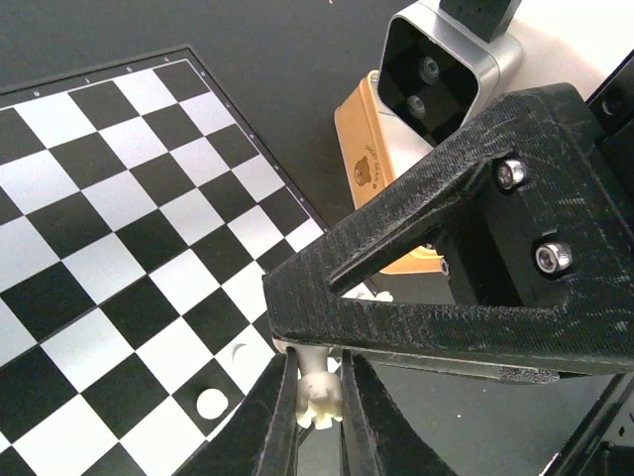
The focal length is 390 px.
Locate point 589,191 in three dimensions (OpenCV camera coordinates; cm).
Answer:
(5.5, -1.0, 7.8)

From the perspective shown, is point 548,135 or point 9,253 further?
point 9,253

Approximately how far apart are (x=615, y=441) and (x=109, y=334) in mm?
506

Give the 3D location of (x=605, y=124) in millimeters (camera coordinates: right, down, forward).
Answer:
(67, -27, 89)

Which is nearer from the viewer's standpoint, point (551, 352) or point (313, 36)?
point (551, 352)

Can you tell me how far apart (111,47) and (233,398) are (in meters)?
0.27

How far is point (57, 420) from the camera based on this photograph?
18.7 cm

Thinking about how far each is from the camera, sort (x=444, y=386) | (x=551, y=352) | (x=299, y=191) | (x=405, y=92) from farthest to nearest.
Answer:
(x=444, y=386) → (x=299, y=191) → (x=405, y=92) → (x=551, y=352)

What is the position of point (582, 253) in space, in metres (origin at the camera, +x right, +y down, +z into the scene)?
(0.052, 0.003, 0.076)

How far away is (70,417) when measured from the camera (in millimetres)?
189

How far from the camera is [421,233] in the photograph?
0.334 ft

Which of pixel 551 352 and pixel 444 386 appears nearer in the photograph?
pixel 551 352

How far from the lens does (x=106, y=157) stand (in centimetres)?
24.5

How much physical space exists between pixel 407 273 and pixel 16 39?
347 mm

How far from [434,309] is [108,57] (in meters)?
0.32

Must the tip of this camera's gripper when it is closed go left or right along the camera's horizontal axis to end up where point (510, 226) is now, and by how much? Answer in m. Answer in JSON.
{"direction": "right", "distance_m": 0.044}

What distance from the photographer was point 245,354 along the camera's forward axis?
0.795 feet

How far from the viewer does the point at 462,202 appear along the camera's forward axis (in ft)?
0.33

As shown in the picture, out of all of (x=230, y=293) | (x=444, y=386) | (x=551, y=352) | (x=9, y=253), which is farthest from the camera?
(x=444, y=386)

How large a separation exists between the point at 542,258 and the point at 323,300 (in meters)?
0.05

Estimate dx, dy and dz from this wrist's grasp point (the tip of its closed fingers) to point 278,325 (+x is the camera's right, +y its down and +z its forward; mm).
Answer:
(-10, -14, -7)

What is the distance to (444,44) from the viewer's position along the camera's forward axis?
0.412 feet

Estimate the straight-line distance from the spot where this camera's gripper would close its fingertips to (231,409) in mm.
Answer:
157

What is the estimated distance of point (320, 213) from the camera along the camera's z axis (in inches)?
12.55

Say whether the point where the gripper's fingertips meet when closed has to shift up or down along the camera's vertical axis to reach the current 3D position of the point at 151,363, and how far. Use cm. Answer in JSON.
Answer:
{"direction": "down", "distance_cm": 3.6}

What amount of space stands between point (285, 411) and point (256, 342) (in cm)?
19.0

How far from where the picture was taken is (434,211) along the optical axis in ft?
0.33
